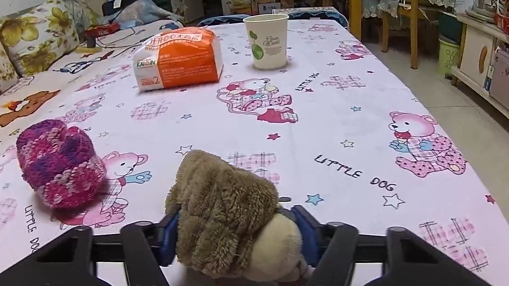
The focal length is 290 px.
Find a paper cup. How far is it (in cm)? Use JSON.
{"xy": [266, 30], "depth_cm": 38.1}
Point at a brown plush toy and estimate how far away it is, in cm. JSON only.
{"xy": [234, 231], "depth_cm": 10.5}
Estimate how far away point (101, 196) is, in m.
0.210
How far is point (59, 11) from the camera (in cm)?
122.7
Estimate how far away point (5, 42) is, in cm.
94.5
